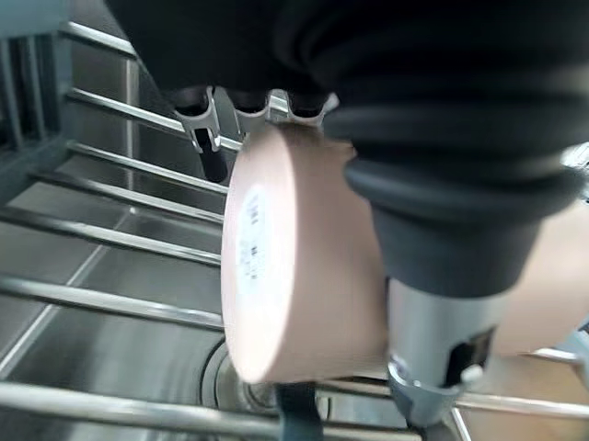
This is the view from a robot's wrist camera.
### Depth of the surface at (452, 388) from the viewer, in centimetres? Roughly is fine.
It's 7 cm away.

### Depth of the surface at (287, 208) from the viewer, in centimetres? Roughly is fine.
It's 8 cm away.

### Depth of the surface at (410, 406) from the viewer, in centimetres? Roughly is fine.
It's 8 cm away.

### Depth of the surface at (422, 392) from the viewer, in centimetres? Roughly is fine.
It's 7 cm away.

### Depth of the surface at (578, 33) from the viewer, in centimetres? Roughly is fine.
It's 4 cm away.

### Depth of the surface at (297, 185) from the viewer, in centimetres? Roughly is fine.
It's 8 cm away.

